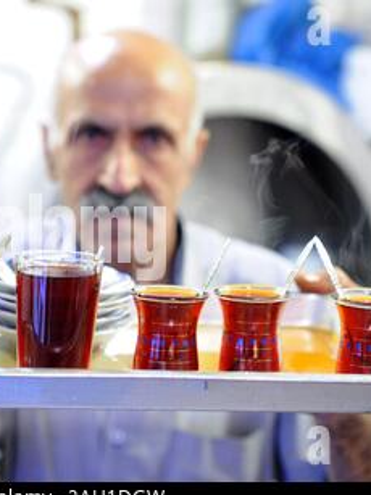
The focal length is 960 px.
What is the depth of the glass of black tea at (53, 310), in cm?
80.6
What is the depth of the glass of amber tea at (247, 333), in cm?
83.5
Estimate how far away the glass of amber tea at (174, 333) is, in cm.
82.4
